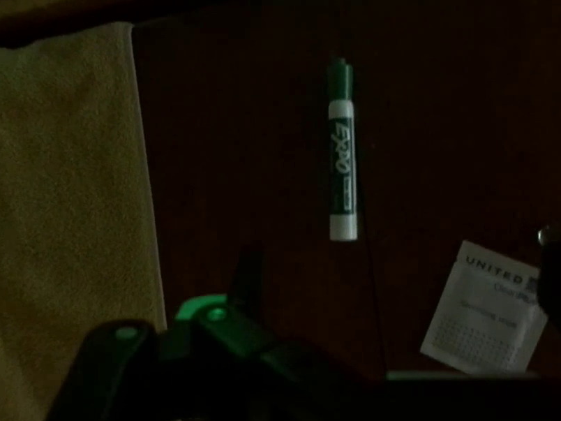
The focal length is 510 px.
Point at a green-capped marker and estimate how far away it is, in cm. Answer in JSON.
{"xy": [342, 158], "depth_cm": 34.8}
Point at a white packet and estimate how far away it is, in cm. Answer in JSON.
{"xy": [481, 315], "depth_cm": 33.0}
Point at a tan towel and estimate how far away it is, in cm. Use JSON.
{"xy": [20, 183], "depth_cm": 43.6}
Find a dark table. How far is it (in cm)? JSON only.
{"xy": [250, 169], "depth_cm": 38.3}
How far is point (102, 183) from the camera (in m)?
0.416
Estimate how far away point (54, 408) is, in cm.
8.7
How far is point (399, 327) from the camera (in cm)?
34.9
